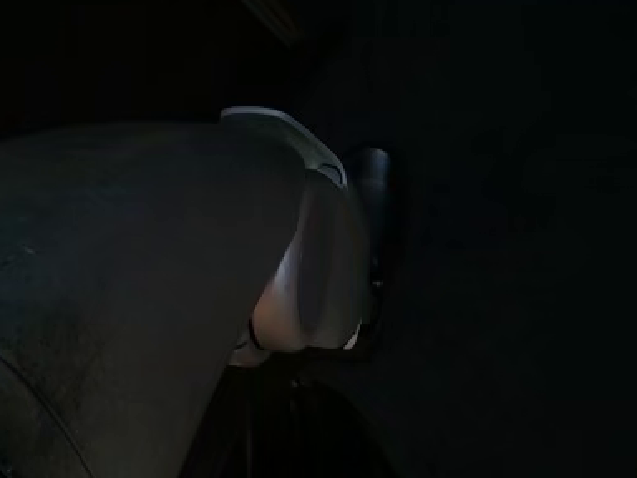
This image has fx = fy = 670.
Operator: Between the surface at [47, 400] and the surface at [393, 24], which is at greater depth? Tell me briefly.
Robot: The surface at [393, 24], by depth.
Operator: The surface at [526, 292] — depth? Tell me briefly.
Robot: I'd say 0.684m.
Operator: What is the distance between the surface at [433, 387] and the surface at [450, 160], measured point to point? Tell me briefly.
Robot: About 0.223m, straight-line.
